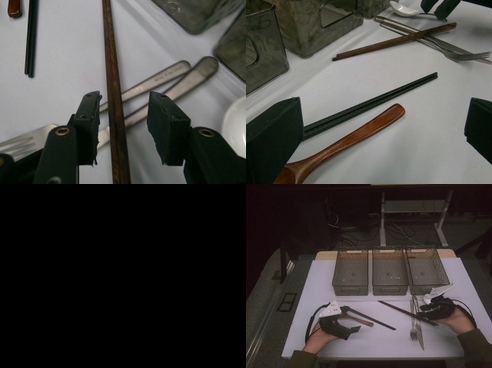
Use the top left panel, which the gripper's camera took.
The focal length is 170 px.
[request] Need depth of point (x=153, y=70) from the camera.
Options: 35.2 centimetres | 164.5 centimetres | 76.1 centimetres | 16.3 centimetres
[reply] 16.3 centimetres
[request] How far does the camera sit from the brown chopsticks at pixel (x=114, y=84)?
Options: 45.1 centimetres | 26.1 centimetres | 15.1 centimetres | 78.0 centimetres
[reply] 15.1 centimetres
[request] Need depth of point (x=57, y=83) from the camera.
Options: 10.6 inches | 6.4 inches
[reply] 6.4 inches
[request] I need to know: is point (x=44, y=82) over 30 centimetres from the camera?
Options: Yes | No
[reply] No
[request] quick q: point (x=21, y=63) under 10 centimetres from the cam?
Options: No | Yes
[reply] No
